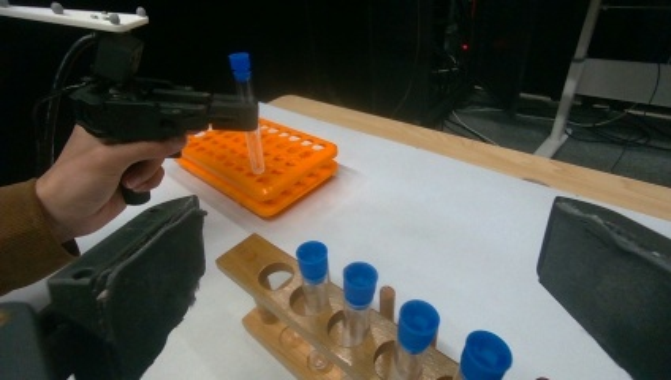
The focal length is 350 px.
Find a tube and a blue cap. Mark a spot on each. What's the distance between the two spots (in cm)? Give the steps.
Tube: pixel (238, 59), depth ~ 28.3 cm
Blue cap: pixel (418, 319), depth ~ 14.4 cm
Gap in the image plane ~ 19.9 cm
Depth gap = 28.3 - 14.4 = 13.9 cm
Distance = sqrt(gap in the image plane**2 + depth gap**2) = sqrt(19.9**2 + 13.9**2) = 24.3 cm
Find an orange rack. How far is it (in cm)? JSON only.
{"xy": [299, 154], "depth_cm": 42.2}
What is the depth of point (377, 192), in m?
0.420
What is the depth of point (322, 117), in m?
0.661
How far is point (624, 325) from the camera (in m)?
0.067
